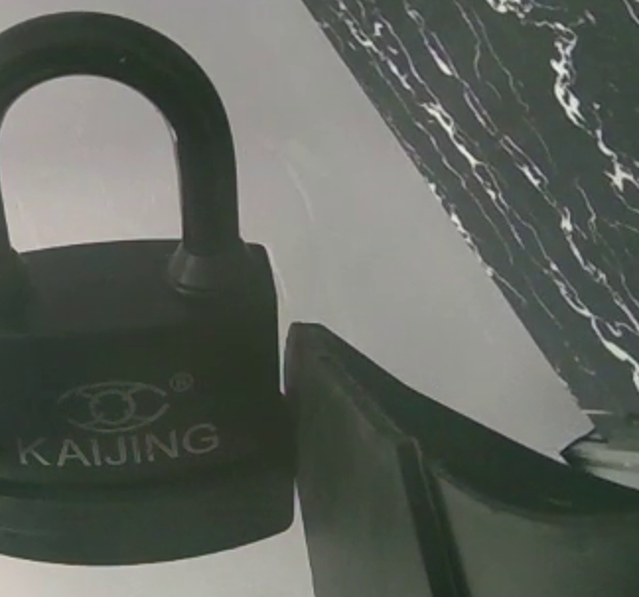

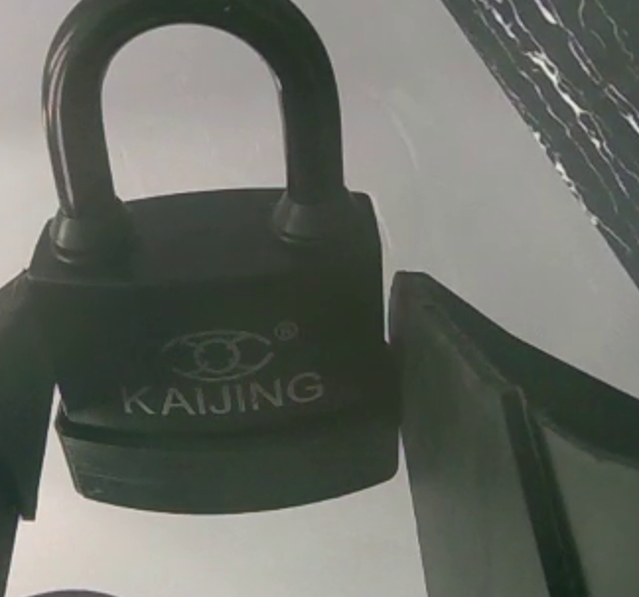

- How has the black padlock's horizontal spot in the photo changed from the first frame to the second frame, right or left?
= right
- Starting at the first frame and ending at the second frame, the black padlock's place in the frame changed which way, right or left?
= right
